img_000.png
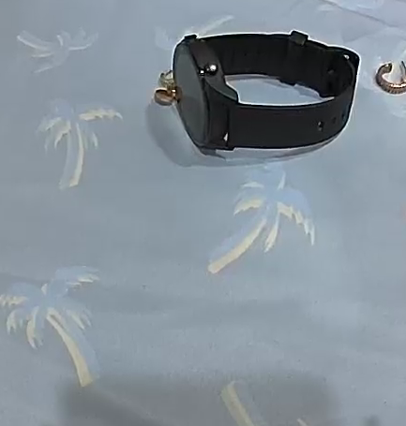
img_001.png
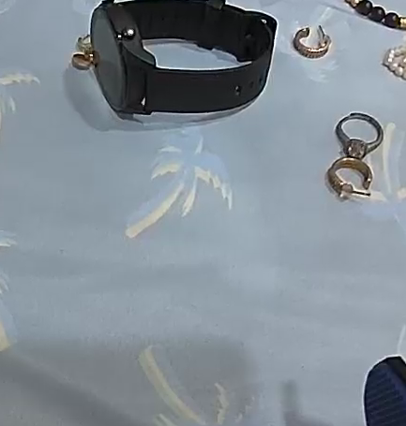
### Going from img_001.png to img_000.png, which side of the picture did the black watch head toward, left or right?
right

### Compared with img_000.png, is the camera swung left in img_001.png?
no

